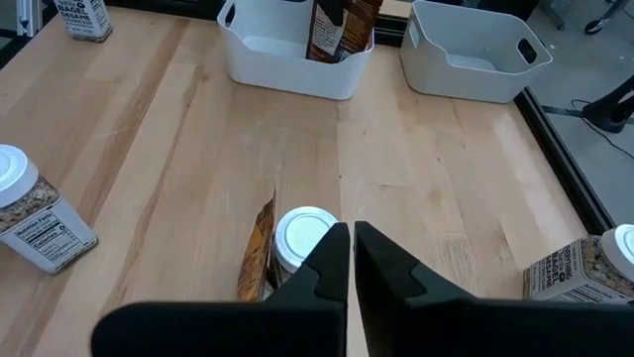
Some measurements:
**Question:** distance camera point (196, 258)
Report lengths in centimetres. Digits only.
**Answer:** 29.0

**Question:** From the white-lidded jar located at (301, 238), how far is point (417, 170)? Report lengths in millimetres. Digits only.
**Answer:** 244

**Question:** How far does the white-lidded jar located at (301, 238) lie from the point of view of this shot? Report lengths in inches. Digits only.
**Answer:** 7.9

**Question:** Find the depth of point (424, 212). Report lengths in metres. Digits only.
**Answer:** 0.360

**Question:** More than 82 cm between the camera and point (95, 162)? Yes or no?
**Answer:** no

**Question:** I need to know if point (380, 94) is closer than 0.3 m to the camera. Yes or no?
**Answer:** no

